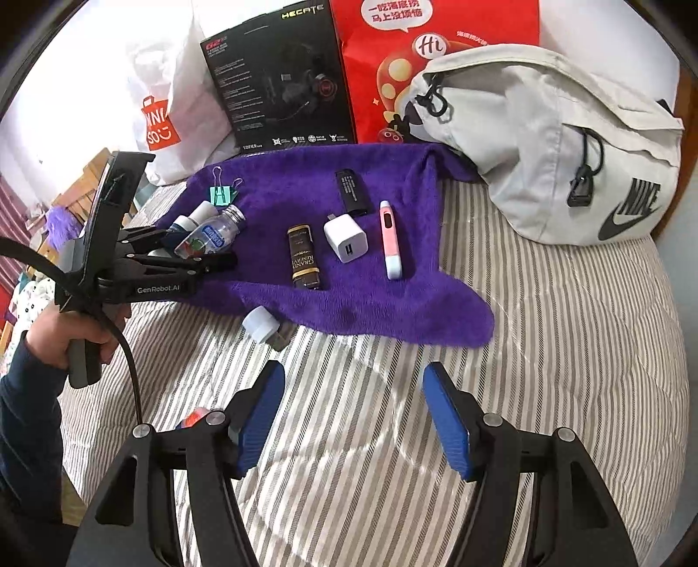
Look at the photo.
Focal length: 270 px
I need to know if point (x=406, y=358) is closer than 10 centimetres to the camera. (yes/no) No
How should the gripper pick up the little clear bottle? Close the jaws gently around its sides and lift it slowly, so it isn't squeezed too hard or dropped.
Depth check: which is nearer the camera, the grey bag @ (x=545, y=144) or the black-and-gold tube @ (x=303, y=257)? The grey bag
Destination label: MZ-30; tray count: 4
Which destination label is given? The destination label is MZ-30.
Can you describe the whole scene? A person's hand holds a black gripper device over a striped, quilted surface where several small items lie on a purple cloth. Behind the cloth are a white plastic bag, a black box, a red bag and a pale Nike bag. Two black jaws with blue pads reach in from the bottom of the view.
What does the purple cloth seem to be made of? Soft, towel-like fabric
